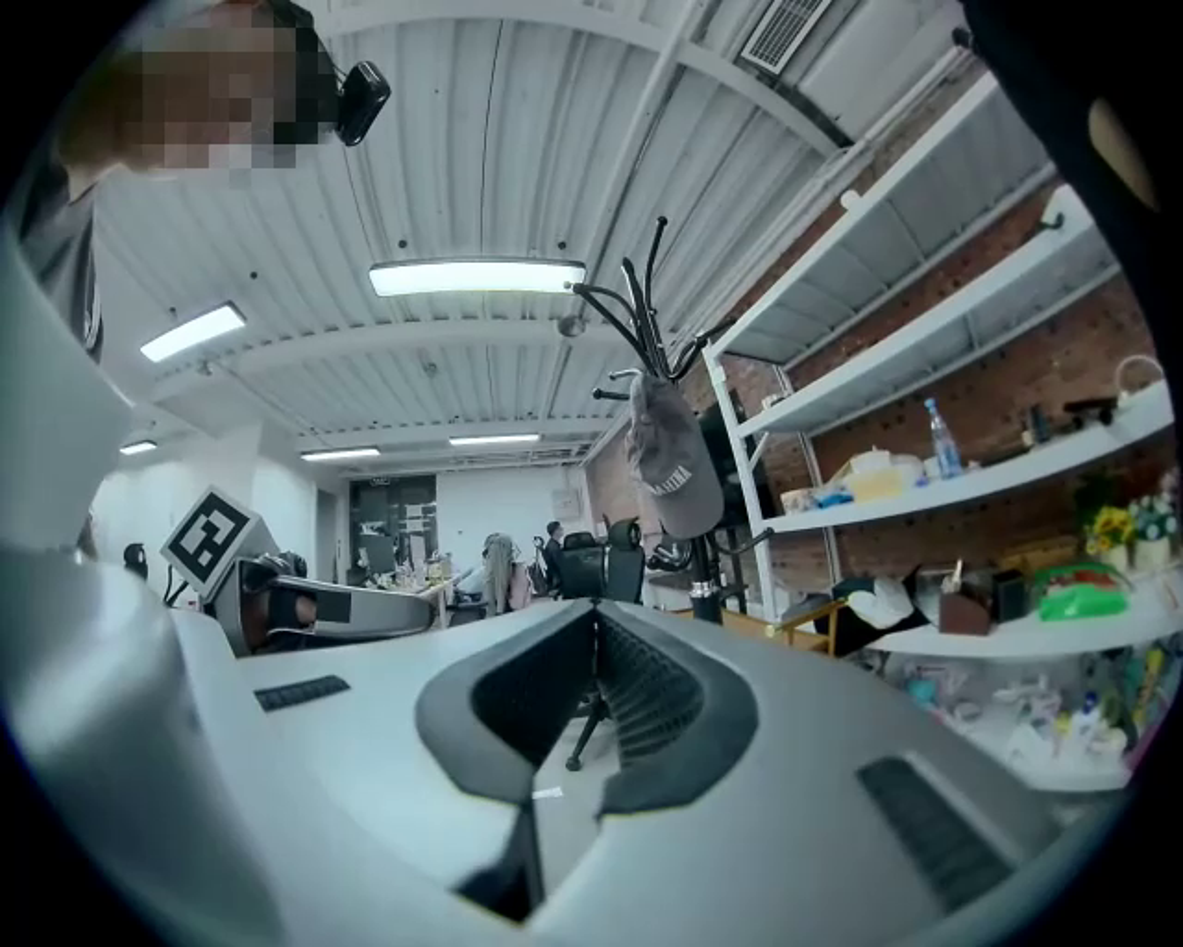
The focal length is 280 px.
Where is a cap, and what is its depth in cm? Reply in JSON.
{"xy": [671, 465], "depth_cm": 40.1}
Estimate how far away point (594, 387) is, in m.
3.399
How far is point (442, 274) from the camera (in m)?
1.184
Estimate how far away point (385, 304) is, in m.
1.610
